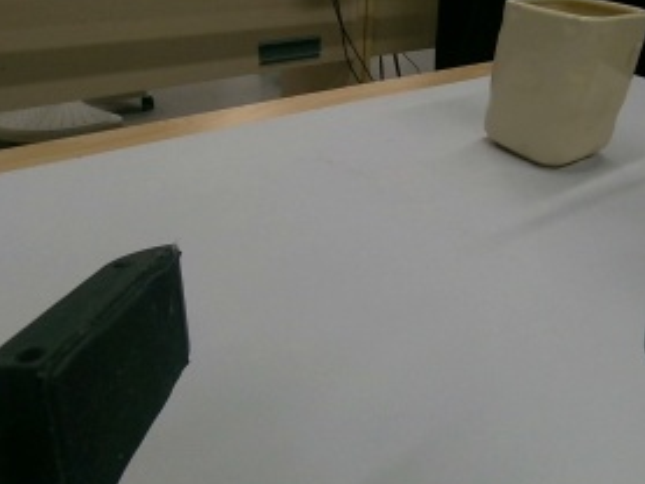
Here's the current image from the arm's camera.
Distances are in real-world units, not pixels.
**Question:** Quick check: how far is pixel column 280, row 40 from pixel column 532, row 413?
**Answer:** 148.3 cm.

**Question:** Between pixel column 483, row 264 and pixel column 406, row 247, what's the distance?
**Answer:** 4.3 cm.

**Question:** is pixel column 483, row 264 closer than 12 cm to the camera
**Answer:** No.

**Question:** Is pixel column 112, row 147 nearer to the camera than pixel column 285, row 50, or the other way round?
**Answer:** Pixel column 112, row 147.

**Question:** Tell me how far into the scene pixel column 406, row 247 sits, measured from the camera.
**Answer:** 28.2 cm.

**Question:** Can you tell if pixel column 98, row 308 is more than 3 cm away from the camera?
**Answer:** Yes.

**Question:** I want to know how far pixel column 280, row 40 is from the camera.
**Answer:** 150.2 cm.

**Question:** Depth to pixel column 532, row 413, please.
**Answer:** 19.2 cm.

